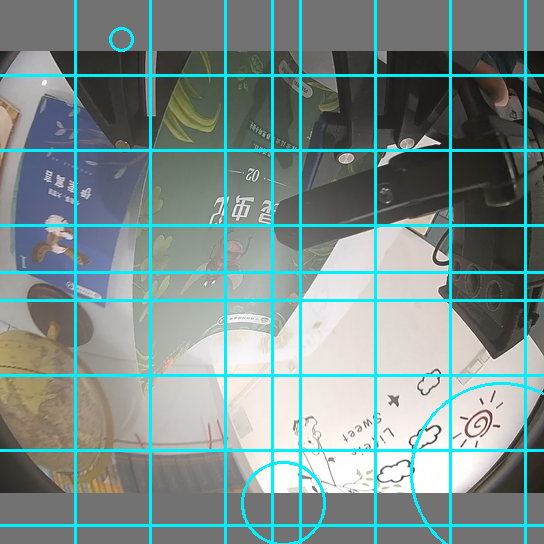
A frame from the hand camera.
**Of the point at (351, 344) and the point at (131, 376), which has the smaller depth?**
the point at (131, 376)

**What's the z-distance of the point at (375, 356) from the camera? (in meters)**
1.09 m

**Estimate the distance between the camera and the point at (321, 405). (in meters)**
1.30 m

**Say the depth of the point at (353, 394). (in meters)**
1.13 m

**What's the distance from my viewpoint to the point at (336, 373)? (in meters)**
1.29 m

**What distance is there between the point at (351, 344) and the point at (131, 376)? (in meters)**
1.35 m

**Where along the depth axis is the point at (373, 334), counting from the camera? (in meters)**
1.15 m

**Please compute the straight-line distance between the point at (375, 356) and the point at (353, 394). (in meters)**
0.34 m

